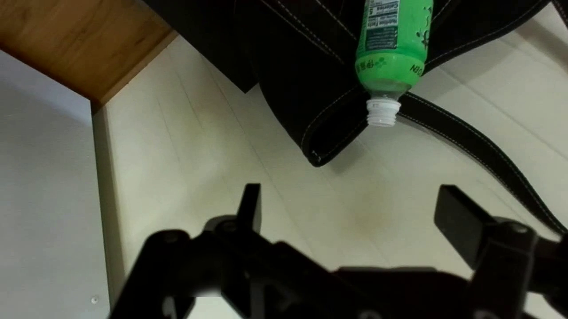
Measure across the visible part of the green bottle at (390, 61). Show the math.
True span ≈ 6.4 cm
Endpoints: (355, 57), (425, 65)
Span in the image = √((425 - 355)² + (65 - 57)²) = 70 px
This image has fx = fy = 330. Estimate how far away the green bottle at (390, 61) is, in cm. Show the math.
Depth = focal length · true span / span in the image = 330 · 6.4 / 70 = 30.2 cm
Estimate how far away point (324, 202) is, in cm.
52.2
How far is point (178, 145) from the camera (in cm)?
76.3
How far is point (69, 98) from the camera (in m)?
0.879
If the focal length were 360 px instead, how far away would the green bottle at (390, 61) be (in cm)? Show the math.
Depth = focal length · true span / span in the image = 360 · 6.4 / 70 = 32.9 cm
